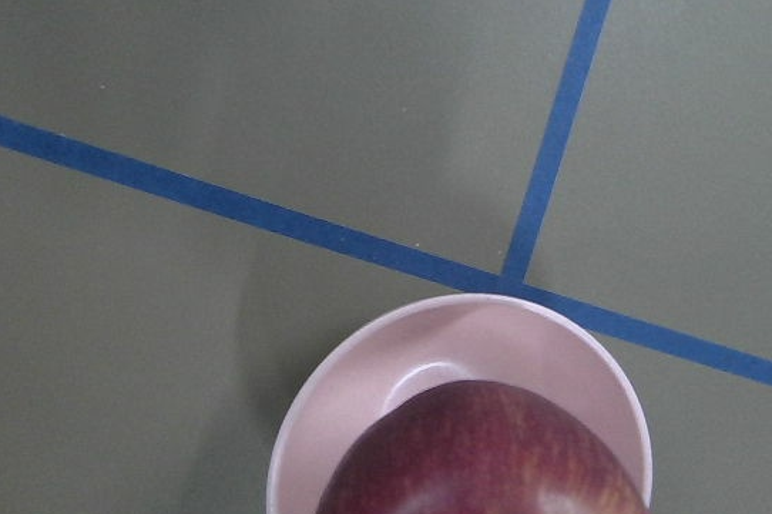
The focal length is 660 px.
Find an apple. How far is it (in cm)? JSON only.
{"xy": [476, 470], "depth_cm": 14.0}
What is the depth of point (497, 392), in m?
0.159
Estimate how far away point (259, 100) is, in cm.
24.2
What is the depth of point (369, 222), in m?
0.251
